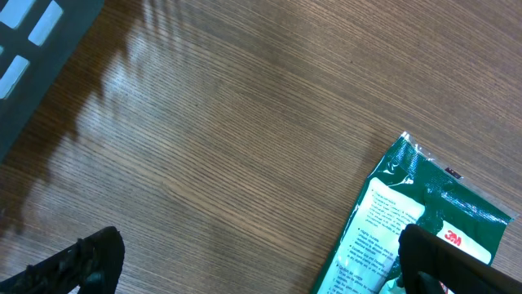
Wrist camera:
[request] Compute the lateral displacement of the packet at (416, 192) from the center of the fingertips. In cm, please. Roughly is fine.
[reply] 13 centimetres right
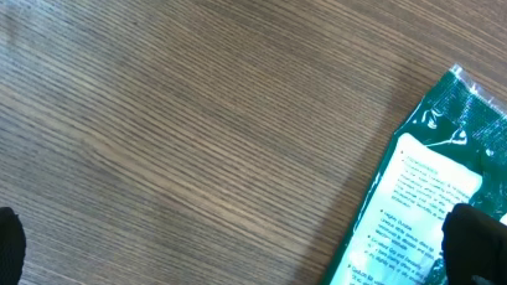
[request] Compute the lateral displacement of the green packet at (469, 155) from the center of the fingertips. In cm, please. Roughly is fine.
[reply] 13 centimetres right
